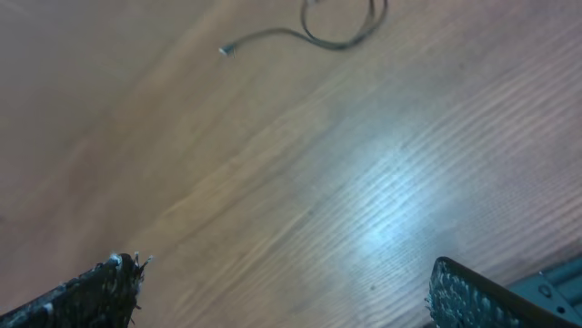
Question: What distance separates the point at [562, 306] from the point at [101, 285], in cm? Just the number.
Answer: 39.4

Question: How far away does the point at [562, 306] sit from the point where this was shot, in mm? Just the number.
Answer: 285

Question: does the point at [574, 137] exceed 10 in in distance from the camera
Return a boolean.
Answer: True

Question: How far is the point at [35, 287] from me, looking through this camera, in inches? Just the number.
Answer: 29.7

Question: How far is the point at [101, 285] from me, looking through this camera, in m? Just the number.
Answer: 0.075

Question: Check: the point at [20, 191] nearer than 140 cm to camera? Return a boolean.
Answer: True

